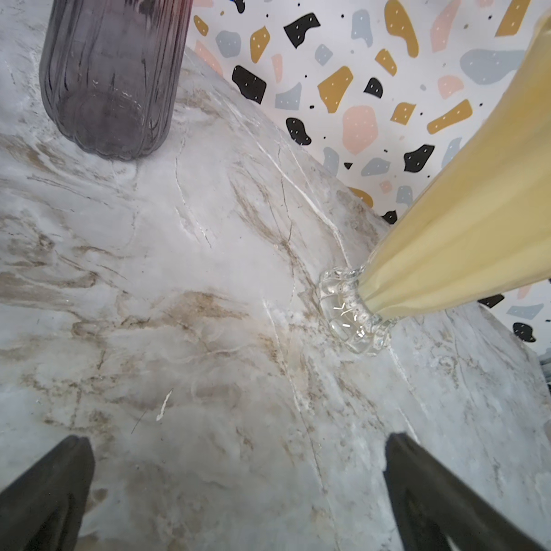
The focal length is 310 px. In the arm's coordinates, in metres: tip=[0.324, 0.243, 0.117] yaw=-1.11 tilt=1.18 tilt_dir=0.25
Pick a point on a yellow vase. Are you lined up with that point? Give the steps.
Yellow vase: pixel (520, 191)
Where the gripper would land if it went straight down: (154, 486)
Gap right in the picture ≈ 0.139 m
Gap up in the picture ≈ 0.122 m
Picture right, in the arm's axes = (cos(yaw), sin(yaw)) = (cos(-1.11), sin(-1.11)) = (0.445, -0.896)
Picture up, in the arm's axes = (-sin(yaw), cos(yaw)) = (0.896, 0.445)
Move = gap right × picture right + gap up × picture up = 0.139 × (0.445, -0.896) + 0.122 × (0.896, 0.445) = (0.171, -0.070) m
Target = tip + move = (0.324, 0.243) + (0.171, -0.070) = (0.495, 0.173) m
Distance to move = √(0.171² + (-0.070)²) = 0.185 m
Lined up (within 0.02 m)? 0.185 ≥ 0.02, so no
